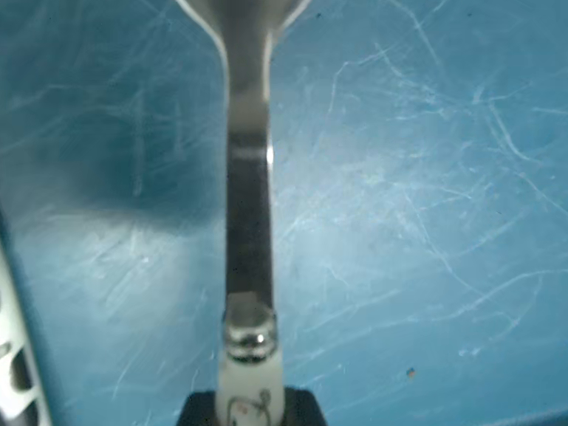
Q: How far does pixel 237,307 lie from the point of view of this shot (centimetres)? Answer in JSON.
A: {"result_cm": 8.3}
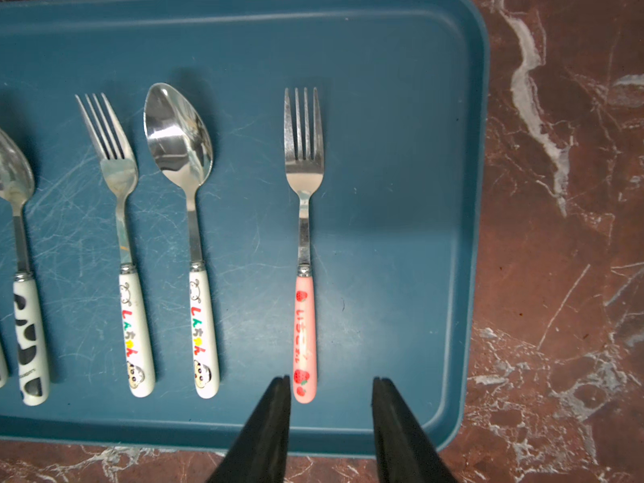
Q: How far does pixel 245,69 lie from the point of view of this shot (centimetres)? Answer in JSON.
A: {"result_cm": 16.2}
